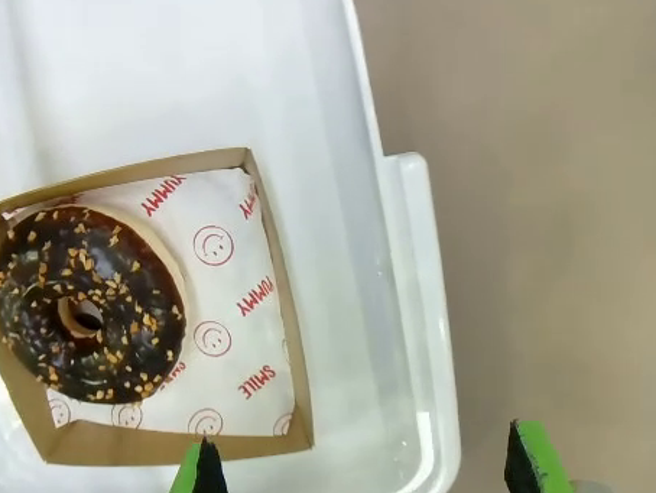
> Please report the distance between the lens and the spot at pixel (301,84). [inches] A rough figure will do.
That's 8 in.
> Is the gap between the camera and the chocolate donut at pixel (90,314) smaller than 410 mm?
yes
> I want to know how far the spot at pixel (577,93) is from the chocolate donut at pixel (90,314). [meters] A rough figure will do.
0.24 m or so.
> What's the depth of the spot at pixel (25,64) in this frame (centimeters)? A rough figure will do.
20 cm, roughly.
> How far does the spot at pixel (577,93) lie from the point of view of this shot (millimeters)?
Looks like 210 mm.
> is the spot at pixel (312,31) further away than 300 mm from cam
no
